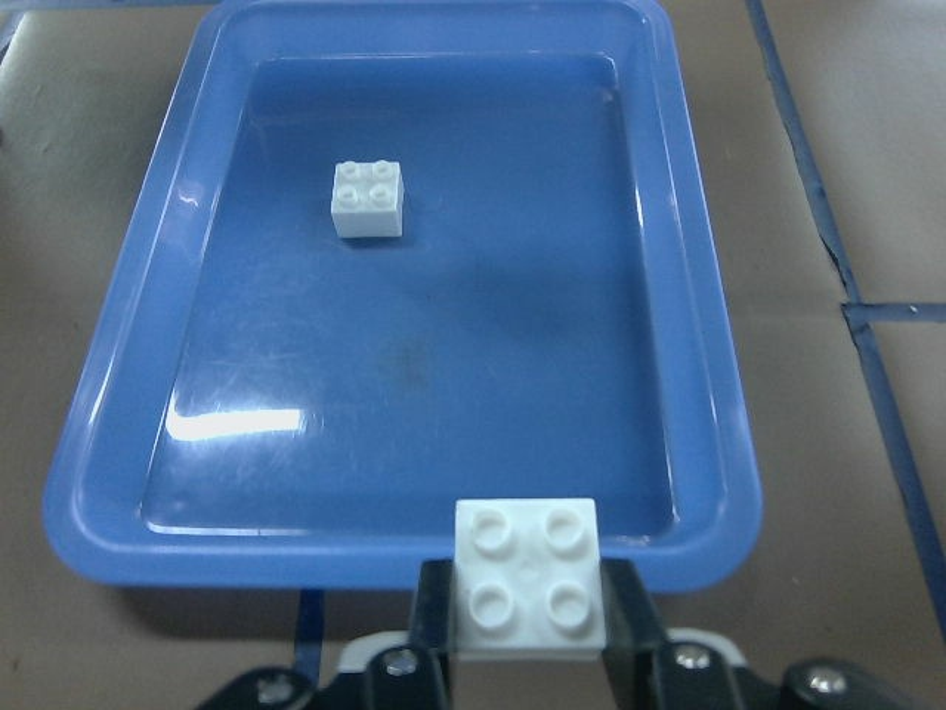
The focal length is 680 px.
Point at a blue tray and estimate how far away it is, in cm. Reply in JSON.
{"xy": [297, 392], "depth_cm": 29.8}
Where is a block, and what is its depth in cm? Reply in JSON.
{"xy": [370, 188], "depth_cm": 33.0}
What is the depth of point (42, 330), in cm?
32.1
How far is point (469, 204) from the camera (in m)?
0.350
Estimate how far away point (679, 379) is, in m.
0.288
